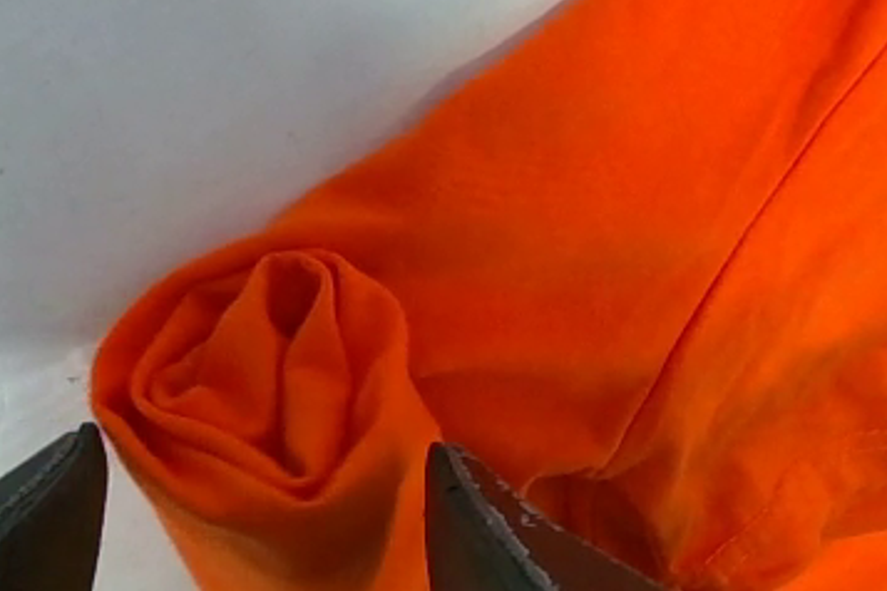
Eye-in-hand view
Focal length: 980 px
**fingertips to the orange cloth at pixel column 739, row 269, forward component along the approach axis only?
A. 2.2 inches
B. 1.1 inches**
A

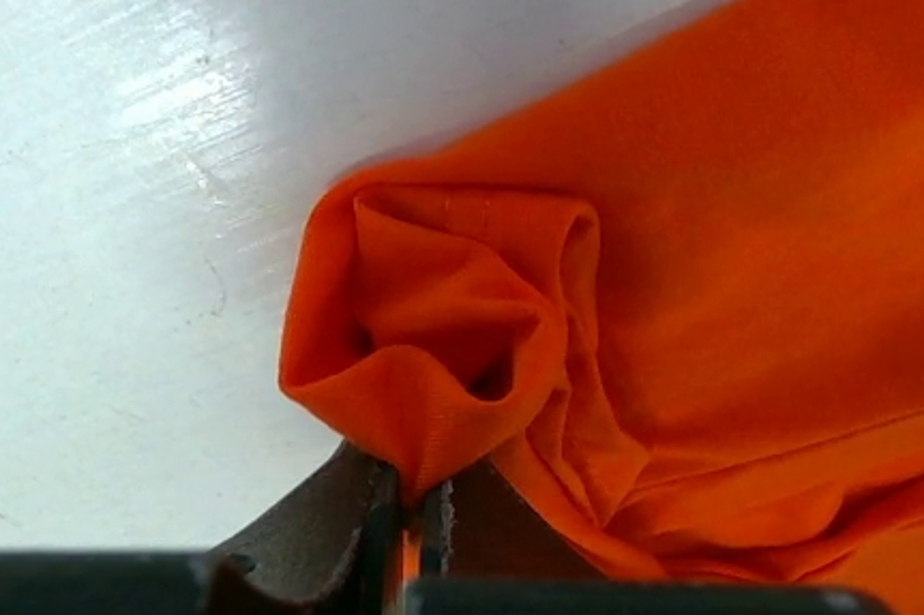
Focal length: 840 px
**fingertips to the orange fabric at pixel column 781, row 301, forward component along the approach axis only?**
0.5 inches

